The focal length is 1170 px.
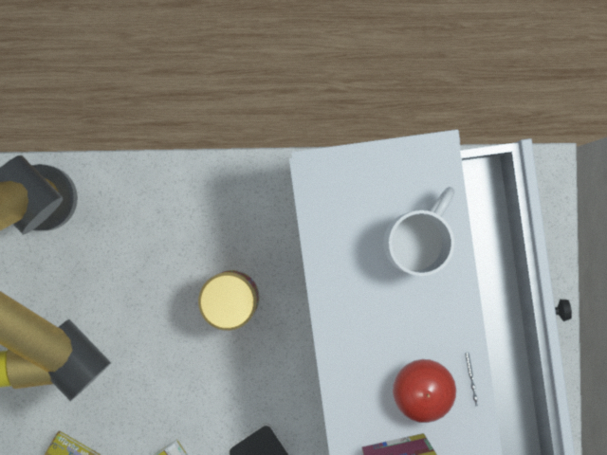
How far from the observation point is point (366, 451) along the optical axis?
129.1 cm

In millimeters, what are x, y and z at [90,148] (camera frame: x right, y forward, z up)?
(-460, 2525, 171)

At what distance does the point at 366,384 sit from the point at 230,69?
1326mm

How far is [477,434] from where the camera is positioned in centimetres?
132.7

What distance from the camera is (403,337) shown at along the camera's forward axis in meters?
1.328

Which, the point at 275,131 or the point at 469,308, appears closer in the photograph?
the point at 469,308

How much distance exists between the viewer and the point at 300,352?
62.72 inches

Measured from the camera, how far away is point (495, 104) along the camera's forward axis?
99.44 inches

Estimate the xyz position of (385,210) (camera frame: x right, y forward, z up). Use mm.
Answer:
(93, 1329, 19)

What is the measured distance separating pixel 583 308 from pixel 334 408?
1.983ft

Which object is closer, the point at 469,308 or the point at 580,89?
the point at 469,308

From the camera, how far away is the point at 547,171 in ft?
5.233

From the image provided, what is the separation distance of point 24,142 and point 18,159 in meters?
1.111

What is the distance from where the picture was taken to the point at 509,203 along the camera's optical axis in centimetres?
142.9

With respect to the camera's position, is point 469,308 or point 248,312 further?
point 248,312

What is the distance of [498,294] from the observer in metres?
1.451

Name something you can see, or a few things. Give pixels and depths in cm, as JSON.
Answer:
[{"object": "mug", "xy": [421, 239], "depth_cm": 132.5}]

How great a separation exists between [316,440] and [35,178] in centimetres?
51.5
